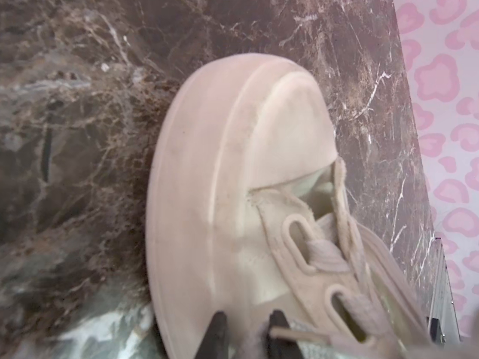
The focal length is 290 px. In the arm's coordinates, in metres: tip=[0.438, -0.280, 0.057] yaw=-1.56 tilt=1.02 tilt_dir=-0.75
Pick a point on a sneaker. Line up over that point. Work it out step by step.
Sneaker: at (299, 272)
Spot straight below the gripper: (244, 329)
Error right in the picture: about 0.026 m
Error up in the picture: about 0.014 m
Picture right, in the arm's axes = (cos(yaw), sin(yaw)) = (cos(-1.56), sin(-1.56)) = (0.011, -1.000)
Picture up, in the arm's axes = (-sin(yaw), cos(yaw)) = (1.000, 0.011)
Move = error right * picture right + error up * picture up = 0.026 * (0.011, -1.000) + 0.014 * (1.000, 0.011) = (0.014, -0.026) m
New position = tip + move = (0.438, -0.280) + (0.014, -0.026) = (0.452, -0.306) m
Length of the move = sqrt(0.014^2 + (-0.026)^2) = 0.030 m
Lined up before the move (within 0.02 m)? 0.030 >= 0.02, so no
